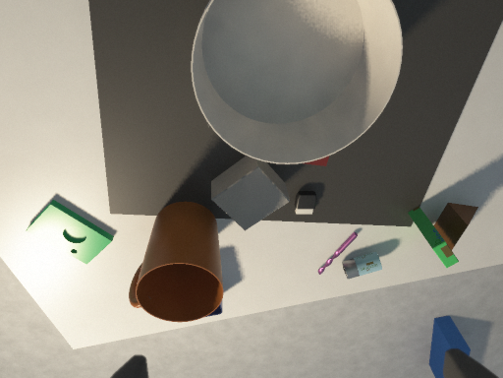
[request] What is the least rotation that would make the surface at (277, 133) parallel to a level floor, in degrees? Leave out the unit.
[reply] 84
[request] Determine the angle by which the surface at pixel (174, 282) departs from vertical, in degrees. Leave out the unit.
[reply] 3
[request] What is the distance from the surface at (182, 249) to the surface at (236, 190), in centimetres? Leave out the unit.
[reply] 8.6
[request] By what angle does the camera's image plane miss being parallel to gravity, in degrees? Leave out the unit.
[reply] 56
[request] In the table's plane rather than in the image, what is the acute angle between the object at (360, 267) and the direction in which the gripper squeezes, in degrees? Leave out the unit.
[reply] 16
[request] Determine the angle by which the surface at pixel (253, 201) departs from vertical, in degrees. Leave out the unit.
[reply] 90
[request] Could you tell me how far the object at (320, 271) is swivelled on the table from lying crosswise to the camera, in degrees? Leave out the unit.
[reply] 58
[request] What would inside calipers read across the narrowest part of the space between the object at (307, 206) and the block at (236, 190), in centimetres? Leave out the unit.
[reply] 2.1
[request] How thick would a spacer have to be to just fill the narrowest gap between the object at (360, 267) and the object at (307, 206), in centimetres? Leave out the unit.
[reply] 10.5
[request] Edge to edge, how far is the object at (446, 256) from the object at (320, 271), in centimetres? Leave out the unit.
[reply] 7.1
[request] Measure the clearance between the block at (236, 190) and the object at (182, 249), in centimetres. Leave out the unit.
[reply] 2.9
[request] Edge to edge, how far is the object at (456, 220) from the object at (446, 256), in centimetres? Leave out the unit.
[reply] 0.5
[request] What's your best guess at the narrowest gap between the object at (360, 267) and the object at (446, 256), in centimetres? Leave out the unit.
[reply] 6.5
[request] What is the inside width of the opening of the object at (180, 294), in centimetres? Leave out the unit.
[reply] 8.9
